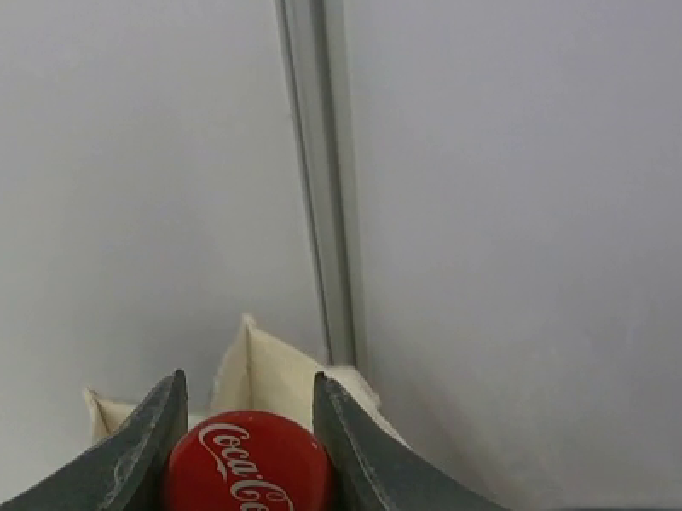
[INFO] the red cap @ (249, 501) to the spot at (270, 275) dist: 17 in.
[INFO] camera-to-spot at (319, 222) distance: 19 in.
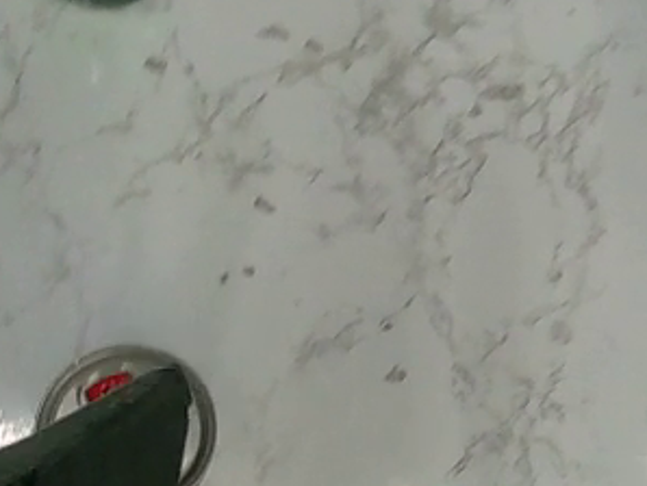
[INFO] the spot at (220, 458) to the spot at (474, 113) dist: 9 in.
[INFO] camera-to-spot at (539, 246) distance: 17 in.
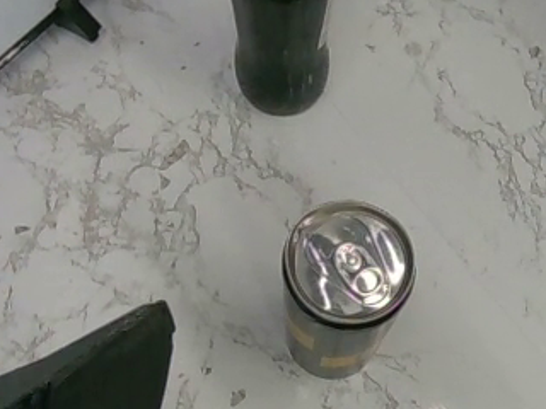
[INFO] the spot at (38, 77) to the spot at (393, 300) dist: 13 in.
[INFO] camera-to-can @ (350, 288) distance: 11 in.
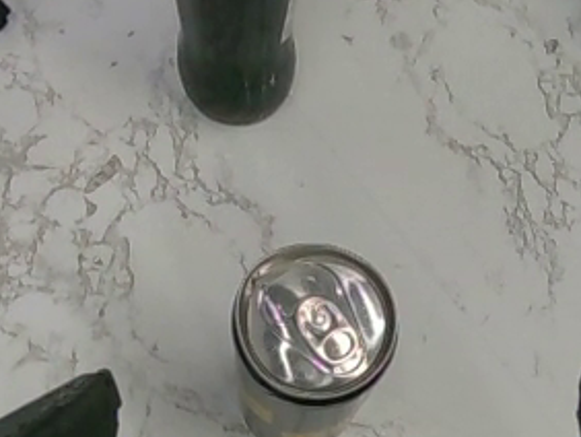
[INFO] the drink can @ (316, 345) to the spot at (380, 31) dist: 11 in.
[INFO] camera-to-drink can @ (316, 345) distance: 10 in.
